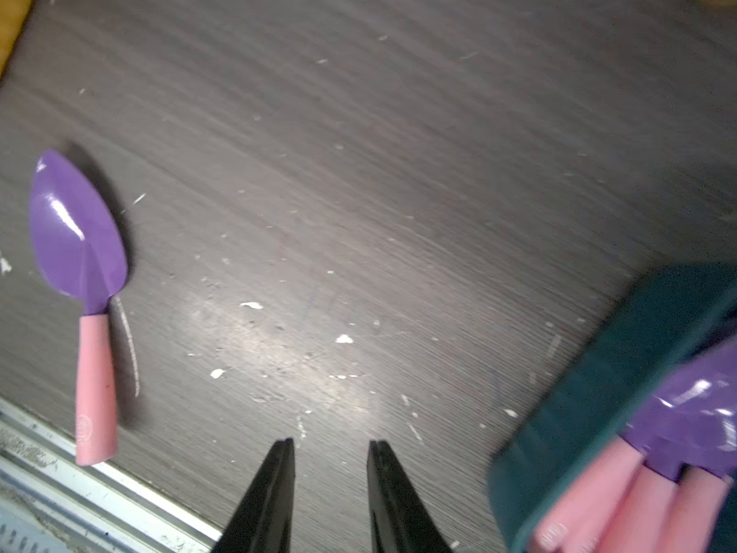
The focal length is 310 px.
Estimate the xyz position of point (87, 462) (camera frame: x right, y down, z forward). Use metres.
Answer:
(-0.204, 0.126, 0.203)

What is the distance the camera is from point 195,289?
0.748 feet

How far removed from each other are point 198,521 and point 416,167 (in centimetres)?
32.7

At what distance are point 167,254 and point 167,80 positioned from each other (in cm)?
11.7

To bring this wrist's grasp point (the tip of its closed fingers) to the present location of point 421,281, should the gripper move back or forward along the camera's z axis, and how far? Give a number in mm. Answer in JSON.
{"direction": "forward", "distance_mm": 139}

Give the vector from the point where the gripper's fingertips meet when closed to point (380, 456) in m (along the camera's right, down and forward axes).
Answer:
(0.013, -0.006, -0.010)

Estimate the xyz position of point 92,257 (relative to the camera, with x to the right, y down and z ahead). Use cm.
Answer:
(-20.7, -1.3, 21.1)

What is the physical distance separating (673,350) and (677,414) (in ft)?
0.242

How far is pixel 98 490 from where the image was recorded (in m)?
0.246

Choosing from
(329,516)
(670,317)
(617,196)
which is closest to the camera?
(670,317)

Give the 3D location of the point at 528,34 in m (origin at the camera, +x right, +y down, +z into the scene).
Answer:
(0.103, -0.147, 0.215)

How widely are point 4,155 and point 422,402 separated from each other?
1.208ft

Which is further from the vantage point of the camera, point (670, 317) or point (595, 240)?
point (595, 240)

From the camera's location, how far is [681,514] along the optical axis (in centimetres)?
22.5

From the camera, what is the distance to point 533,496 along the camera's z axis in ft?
0.649

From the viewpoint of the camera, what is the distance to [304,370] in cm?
23.9

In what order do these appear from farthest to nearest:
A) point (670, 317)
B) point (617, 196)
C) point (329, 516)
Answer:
point (329, 516) > point (617, 196) > point (670, 317)

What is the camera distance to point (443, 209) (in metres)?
0.227

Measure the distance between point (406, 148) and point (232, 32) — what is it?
142 millimetres

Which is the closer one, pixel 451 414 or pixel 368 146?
pixel 368 146

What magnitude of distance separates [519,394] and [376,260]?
0.145 metres

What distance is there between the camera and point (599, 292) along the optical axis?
238 millimetres

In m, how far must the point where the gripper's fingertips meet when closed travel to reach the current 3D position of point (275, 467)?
0.027

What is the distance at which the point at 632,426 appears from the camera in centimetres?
22.7

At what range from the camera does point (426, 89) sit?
0.711 ft

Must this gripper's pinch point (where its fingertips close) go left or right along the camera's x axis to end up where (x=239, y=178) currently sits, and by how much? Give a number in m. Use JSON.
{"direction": "left", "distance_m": 0.086}

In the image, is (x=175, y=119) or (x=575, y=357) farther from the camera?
(x=575, y=357)
